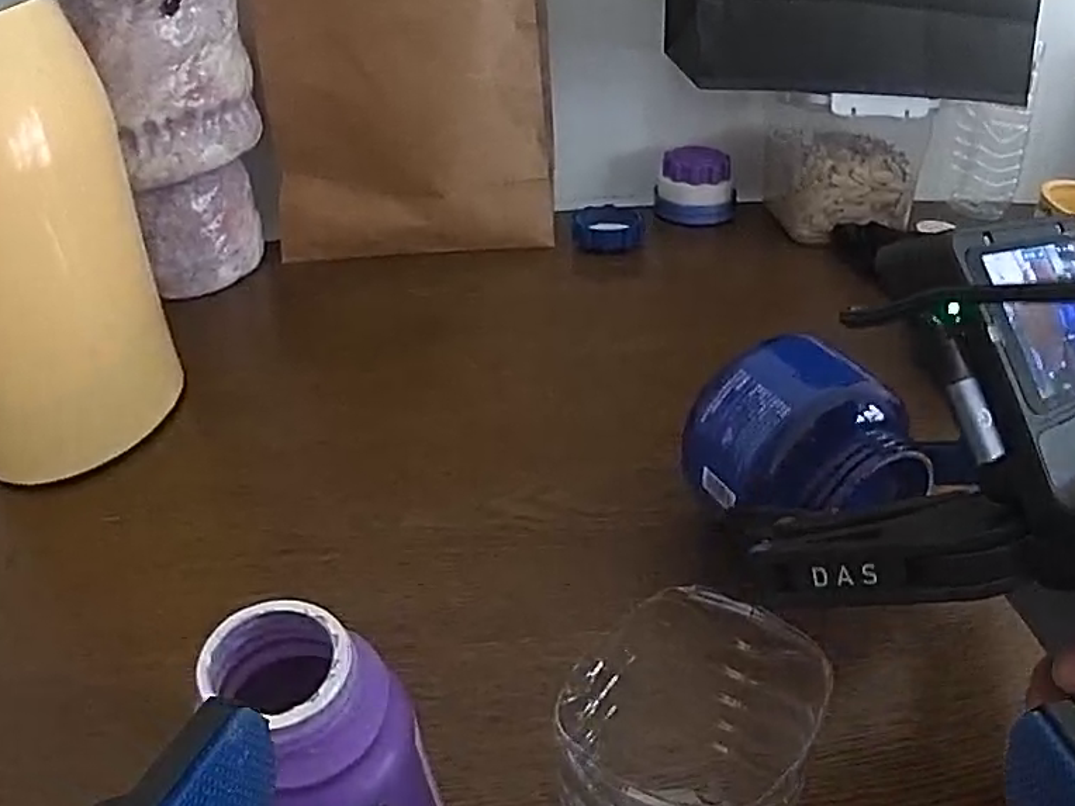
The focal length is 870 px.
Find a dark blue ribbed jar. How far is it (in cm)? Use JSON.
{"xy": [795, 432], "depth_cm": 31.4}
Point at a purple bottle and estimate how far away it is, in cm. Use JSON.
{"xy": [358, 801], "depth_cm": 19.9}
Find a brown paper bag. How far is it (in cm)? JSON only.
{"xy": [397, 13], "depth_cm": 50.9}
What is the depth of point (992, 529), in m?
0.21
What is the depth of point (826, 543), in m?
0.25
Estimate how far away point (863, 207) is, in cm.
60.3
